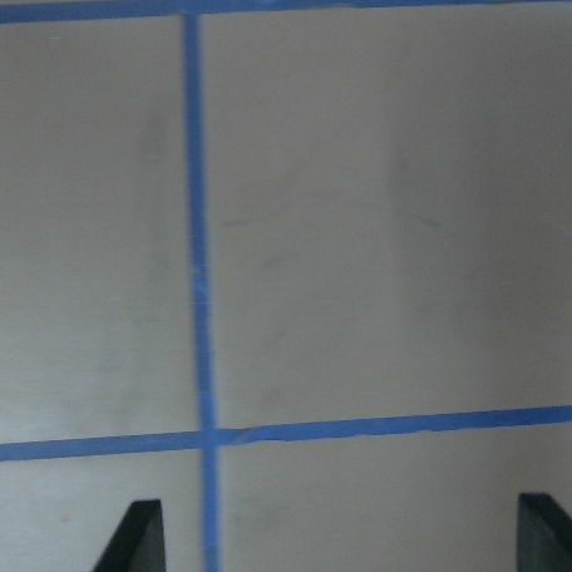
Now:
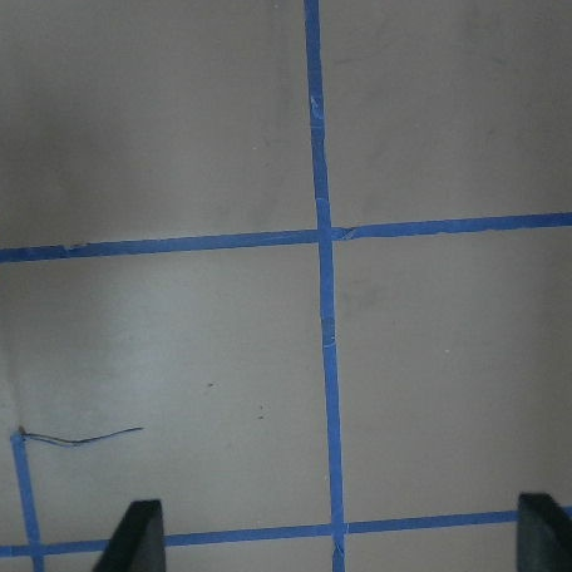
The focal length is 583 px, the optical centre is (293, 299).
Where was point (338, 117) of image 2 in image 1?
[225, 289]
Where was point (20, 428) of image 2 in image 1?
out of view
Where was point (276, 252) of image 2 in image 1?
[144, 461]
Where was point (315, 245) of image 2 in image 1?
[196, 451]
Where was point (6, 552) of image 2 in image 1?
out of view
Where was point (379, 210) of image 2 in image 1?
[280, 406]
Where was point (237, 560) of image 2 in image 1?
out of view
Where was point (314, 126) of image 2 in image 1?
[194, 300]
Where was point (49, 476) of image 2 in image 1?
out of view
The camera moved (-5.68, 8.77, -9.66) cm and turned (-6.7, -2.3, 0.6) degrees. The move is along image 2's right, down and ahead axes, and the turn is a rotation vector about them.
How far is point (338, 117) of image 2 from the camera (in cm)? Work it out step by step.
In image 1: (225, 289)
Lens distortion: small
Without the rotation = (225, 289) rotated by (6.7, 2.3, -0.6) degrees = (248, 221)
Shift in y = 221 - 117 = 104 px
Pixels from centre = 221 - 299 = -78 px
Depth = (focal length · move down - pixels from centre · move ahead) / shift = (583 · 8.77 - (-78) · (-9.66)) / 104 = (5112.91 - 753.48) / 104 = 4359.43 / 104 = 41.9 cm
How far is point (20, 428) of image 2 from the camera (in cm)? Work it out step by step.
In image 1: out of view, so can't triangulate
Estimated depth ≈ 45.5 cm
